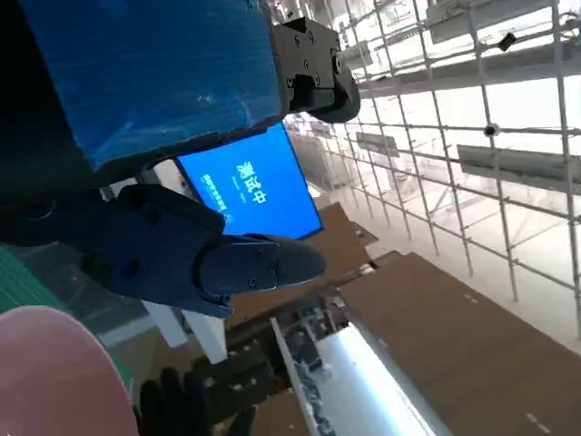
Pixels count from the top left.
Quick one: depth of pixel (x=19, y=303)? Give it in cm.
41.1

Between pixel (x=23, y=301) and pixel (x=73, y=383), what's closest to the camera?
pixel (x=73, y=383)

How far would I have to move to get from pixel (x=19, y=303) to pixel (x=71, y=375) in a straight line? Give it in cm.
14.2

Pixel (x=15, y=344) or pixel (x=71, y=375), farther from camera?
pixel (x=71, y=375)

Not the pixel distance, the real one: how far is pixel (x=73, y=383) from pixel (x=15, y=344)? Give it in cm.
7.3

